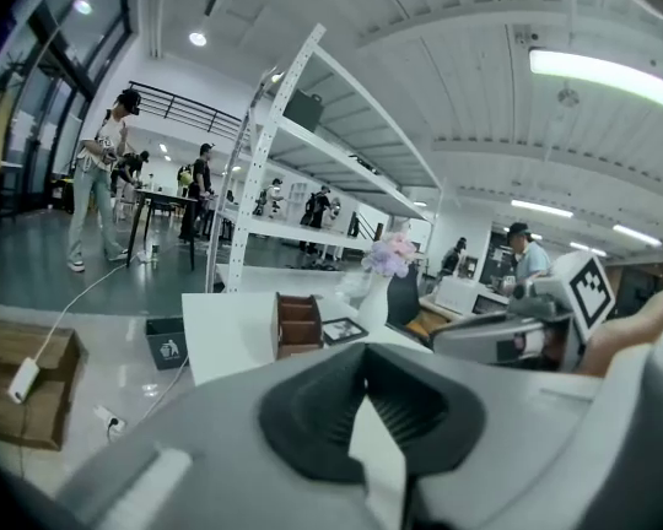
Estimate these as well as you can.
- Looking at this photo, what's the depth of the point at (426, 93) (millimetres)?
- roughly 1467 millimetres
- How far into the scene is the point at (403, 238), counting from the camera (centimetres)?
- roughly 63.5 centimetres
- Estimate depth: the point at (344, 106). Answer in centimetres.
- roughly 94.0 centimetres
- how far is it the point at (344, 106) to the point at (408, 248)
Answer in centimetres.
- roughly 102.6 centimetres
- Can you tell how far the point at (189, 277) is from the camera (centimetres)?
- roughly 170.1 centimetres
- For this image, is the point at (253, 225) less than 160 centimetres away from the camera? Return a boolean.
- true
